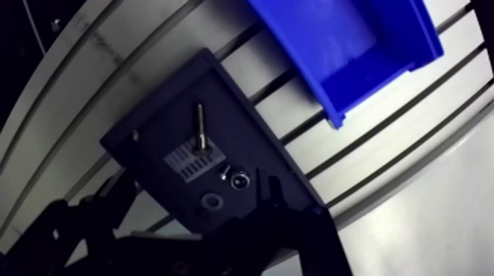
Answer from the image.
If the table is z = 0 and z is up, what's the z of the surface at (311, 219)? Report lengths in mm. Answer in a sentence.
Measured up from the table, the surface at (311, 219) is at 154 mm.
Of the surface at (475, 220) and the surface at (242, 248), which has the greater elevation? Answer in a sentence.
The one that's higher is the surface at (242, 248).
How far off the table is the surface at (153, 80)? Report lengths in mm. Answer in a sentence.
Relative to the table, the height of the surface at (153, 80) is 0 mm.
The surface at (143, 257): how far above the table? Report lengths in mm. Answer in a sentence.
Relative to the table, the height of the surface at (143, 257) is 179 mm.
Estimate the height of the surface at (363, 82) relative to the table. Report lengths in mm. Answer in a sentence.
The surface at (363, 82) is 26 mm above the table.
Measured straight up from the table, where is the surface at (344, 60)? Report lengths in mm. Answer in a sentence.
Measured up from the table, the surface at (344, 60) is at 0 mm.
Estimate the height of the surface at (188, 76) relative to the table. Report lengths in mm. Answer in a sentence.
Relative to the table, the height of the surface at (188, 76) is 29 mm.
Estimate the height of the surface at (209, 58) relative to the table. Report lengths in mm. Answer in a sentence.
Measured up from the table, the surface at (209, 58) is at 29 mm.
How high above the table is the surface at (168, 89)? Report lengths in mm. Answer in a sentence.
Measured up from the table, the surface at (168, 89) is at 29 mm.
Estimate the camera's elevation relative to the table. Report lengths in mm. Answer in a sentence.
The lens's height over the table is 241 mm.
